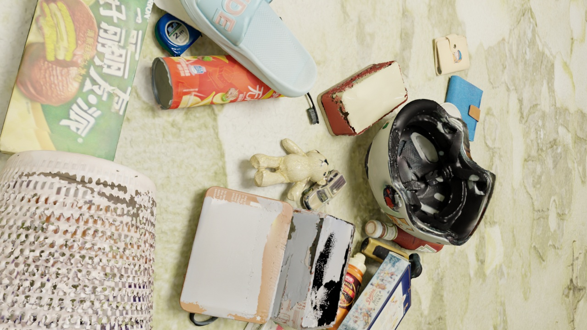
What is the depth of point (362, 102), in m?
0.72
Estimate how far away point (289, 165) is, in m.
0.64
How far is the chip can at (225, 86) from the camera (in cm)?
60.7
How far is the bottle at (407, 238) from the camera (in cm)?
85.6
